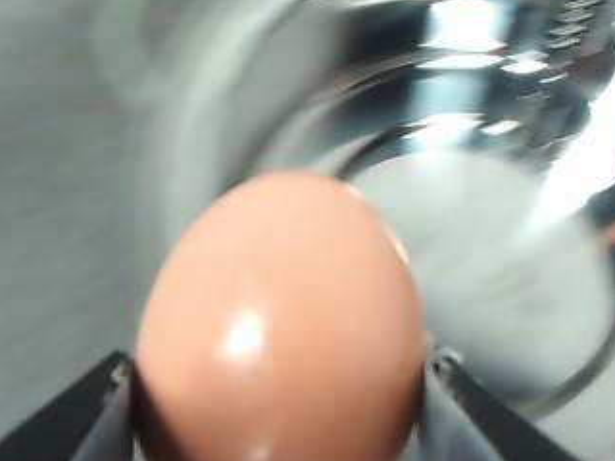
How much distance separates the camera from the brown egg near (281, 360)? A rough figure will do.
The estimated depth of the brown egg near (281, 360) from the camera is 11 cm.
Depth of the surface at (98, 333) from the viewer? A rough figure will do.
The distance from the camera to the surface at (98, 333) comes out to 39 cm.
Depth check: is the surface at (231, 252) in front of the surface at (22, 16) from the camera's point of view? Reply YES or NO.
YES
Using depth, how far is the surface at (554, 429) from the surface at (39, 325)? A rough figure will do.
The segment joining the surface at (554, 429) and the surface at (39, 325) has a length of 23 cm.
how far behind the surface at (333, 291), depth-wise, is the surface at (39, 325)? A rough figure will do.
The distance from the camera to the surface at (39, 325) exceeds that to the surface at (333, 291) by 28 cm.
How far is the surface at (260, 156) from me, looking through this camera? A rough figure will do.
From the lens, the surface at (260, 156) is about 35 cm away.
What's the distance to the surface at (554, 429) from the camera position? A rough figure will do.
The surface at (554, 429) is at a depth of 33 cm.
What is the direct line distance between the brown egg near (281, 360) and the surface at (231, 252)? A rough figure will do.
The direct distance between the brown egg near (281, 360) and the surface at (231, 252) works out to 2 cm.
